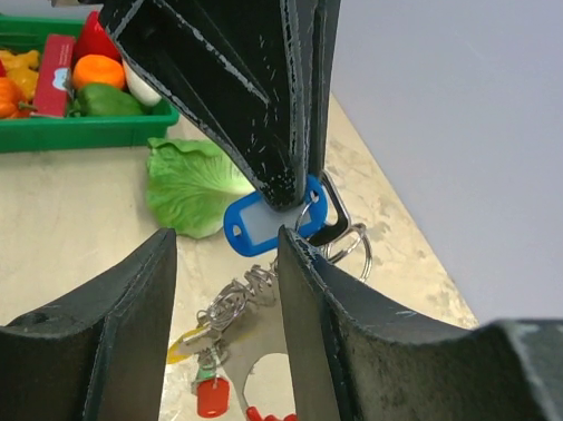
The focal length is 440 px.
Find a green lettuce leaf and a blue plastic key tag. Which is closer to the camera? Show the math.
Green lettuce leaf: at (194, 179), depth ≈ 52.5 cm
Blue plastic key tag: at (251, 224), depth ≈ 16.2 cm
Depths: 16.2 < 52.5
Closer to the camera: blue plastic key tag
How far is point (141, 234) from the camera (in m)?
0.546
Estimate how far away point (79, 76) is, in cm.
63.0
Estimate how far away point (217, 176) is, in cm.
53.2
